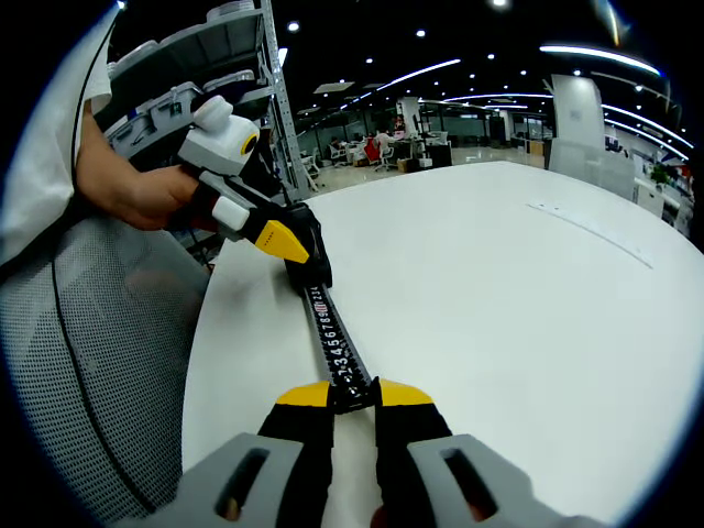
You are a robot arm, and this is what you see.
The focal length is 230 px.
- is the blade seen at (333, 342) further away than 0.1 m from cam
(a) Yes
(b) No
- a
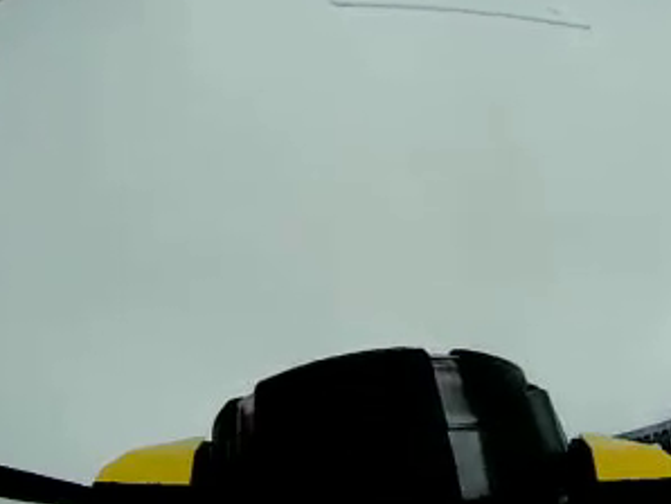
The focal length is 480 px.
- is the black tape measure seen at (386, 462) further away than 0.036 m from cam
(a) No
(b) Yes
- b
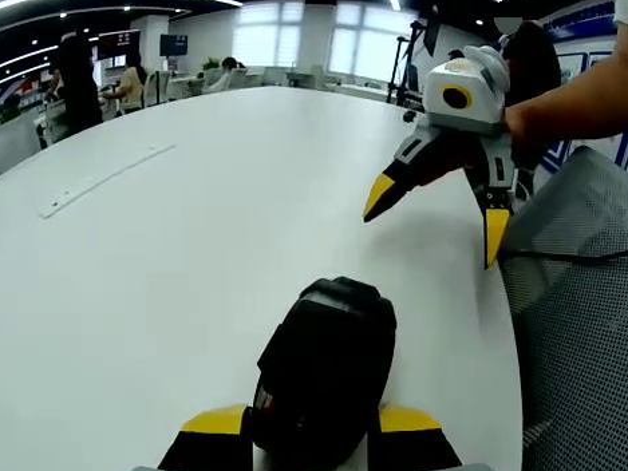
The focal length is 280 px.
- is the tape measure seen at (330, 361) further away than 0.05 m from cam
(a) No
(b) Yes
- b
